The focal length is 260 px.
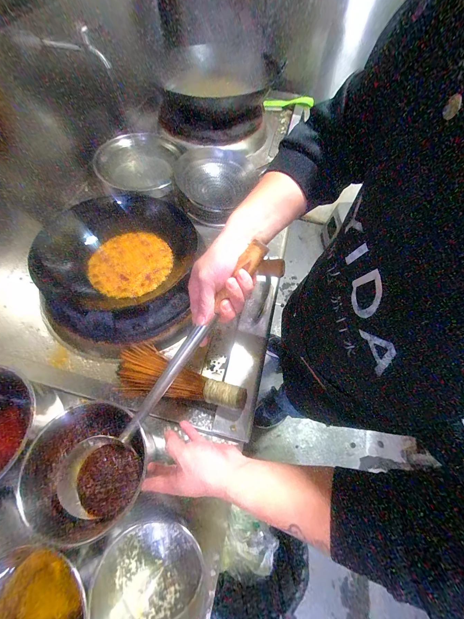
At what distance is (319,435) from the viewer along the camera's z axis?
1202mm

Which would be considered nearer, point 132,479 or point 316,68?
point 132,479

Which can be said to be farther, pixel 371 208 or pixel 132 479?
pixel 132 479

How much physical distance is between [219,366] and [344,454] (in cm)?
91.8

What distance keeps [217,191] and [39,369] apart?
0.706 m

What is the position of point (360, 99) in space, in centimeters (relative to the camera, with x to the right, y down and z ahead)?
(15.2, -24.9, 30.3)

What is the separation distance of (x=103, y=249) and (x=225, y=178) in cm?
45.3

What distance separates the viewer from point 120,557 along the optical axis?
16.76 inches

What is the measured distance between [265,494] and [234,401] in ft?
0.631

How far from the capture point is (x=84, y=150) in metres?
0.757

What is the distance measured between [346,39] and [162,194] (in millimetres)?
1742

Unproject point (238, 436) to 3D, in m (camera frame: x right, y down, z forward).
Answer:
(0.013, 0.257, 0.519)

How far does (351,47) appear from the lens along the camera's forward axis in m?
1.607

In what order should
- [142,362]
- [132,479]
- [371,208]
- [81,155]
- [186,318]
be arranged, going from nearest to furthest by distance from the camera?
[371,208]
[132,479]
[142,362]
[186,318]
[81,155]

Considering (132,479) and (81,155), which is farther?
(81,155)

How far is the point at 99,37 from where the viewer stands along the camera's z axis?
1.814ft

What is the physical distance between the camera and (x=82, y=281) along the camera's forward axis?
2.019 ft

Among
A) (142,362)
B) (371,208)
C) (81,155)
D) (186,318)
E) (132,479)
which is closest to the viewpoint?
(371,208)

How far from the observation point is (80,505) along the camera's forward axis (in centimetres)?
40.8

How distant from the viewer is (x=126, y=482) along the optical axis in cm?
43.0

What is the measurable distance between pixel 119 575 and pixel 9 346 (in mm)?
558

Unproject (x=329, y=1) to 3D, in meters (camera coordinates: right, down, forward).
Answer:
(0.386, -1.217, 1.006)

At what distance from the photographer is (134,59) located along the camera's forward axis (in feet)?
2.277
